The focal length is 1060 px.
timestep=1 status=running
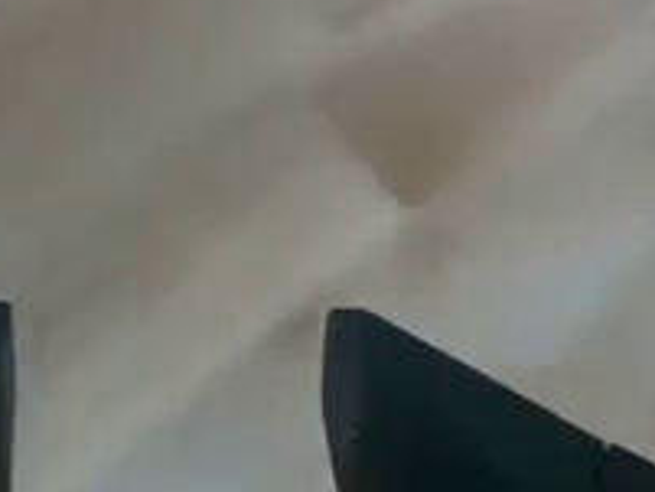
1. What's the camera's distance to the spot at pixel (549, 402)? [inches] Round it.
About 10 inches.
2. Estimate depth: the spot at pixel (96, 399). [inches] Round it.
About 8 inches.
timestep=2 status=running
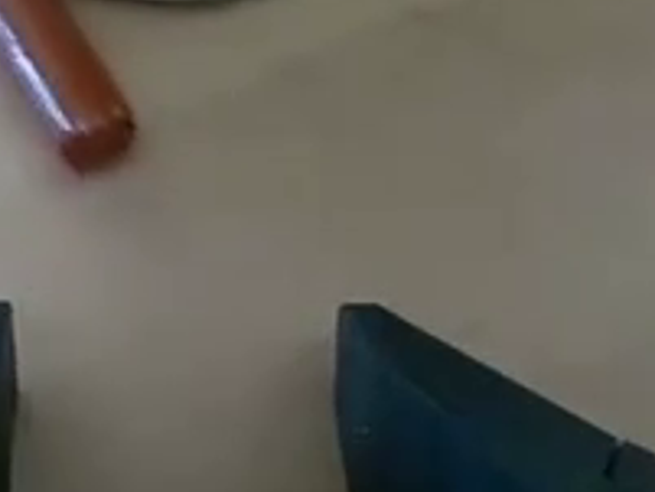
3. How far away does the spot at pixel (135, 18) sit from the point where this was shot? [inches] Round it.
About 5 inches.
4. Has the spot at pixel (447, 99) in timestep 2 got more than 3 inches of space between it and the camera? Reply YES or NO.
YES.
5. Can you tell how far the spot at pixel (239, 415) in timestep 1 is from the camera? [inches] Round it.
About 9 inches.
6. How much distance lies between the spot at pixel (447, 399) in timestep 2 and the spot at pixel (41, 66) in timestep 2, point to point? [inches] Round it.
About 2 inches.
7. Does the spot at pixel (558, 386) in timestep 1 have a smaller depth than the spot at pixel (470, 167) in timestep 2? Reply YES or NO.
NO.
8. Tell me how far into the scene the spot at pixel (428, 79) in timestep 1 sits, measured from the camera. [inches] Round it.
About 11 inches.
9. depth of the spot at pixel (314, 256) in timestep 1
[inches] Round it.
About 10 inches.
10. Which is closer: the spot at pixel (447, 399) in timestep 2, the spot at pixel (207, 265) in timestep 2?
The spot at pixel (447, 399) in timestep 2.
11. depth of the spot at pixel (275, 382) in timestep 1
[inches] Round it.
About 9 inches.
